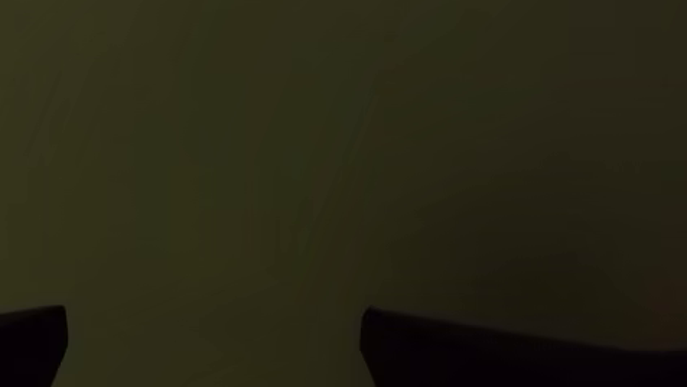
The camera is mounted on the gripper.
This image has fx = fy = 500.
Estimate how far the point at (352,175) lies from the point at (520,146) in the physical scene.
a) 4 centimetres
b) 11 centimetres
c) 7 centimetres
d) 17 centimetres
d
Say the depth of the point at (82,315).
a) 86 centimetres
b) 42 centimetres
b
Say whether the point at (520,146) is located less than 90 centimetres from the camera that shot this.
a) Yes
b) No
a
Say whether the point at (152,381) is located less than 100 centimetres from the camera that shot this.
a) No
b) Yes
b
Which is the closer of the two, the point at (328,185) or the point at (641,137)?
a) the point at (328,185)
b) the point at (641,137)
a
